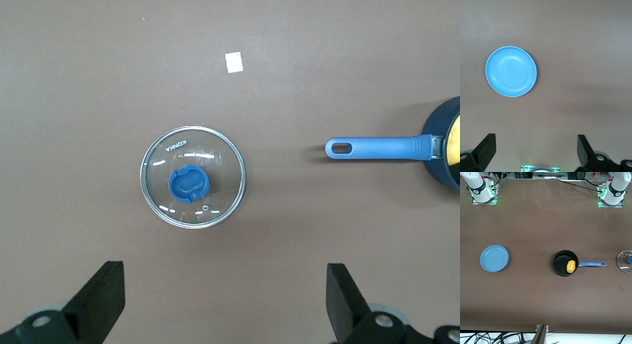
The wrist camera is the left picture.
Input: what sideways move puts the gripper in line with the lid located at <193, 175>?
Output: left: 0.073 m
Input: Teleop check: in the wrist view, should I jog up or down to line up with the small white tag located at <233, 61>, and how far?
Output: up: 0.155 m
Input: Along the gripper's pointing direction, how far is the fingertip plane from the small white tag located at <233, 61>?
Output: 0.403 m
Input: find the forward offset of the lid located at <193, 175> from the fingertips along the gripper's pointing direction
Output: 0.350 m
